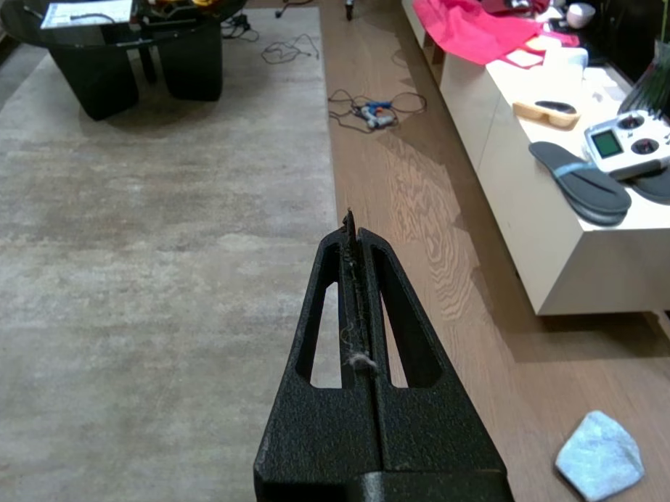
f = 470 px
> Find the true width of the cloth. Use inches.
Approx. 6.5 inches.
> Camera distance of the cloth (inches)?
Approx. 38.9 inches.
